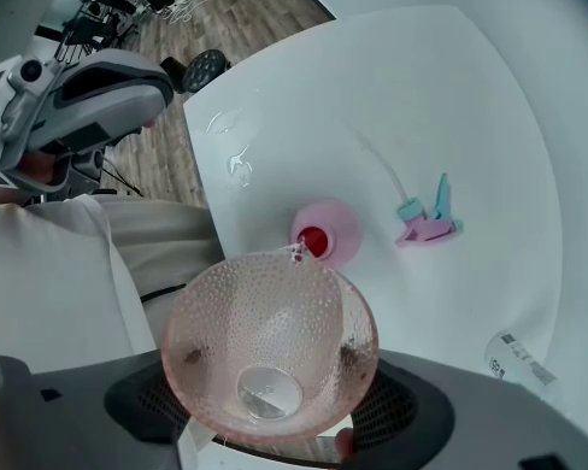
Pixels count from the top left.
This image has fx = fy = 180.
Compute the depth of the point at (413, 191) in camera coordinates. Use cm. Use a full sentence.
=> The point at (413, 191) appears at a camera distance of 22.9 centimeters.
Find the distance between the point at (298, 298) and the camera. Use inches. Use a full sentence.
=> The distance between the lens and the point at (298, 298) is 2.9 inches.
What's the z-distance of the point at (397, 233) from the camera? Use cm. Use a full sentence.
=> The estimated depth of the point at (397, 233) from the camera is 23.9 centimeters.
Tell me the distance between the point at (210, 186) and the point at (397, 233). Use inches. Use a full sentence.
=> The point at (210, 186) and the point at (397, 233) sit about 12.1 inches from each other.
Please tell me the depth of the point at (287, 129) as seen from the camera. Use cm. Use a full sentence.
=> Looking through the camera, the point at (287, 129) is about 26.7 centimeters away.
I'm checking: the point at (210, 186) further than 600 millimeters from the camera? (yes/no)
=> no
